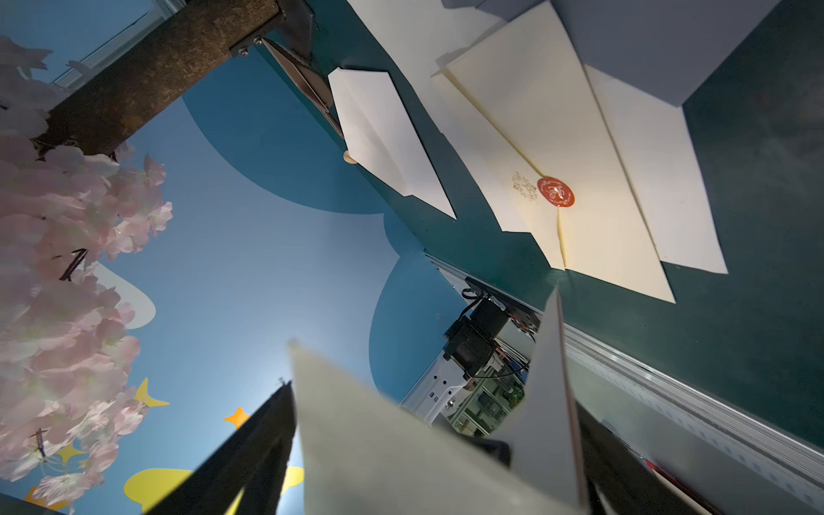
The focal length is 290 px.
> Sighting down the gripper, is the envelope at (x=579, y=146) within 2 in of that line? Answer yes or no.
No
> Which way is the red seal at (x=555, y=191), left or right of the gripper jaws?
right
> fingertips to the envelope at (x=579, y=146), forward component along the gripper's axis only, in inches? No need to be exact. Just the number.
5
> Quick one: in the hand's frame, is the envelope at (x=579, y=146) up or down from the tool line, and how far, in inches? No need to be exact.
up: 2
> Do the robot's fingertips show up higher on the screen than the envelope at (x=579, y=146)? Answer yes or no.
No
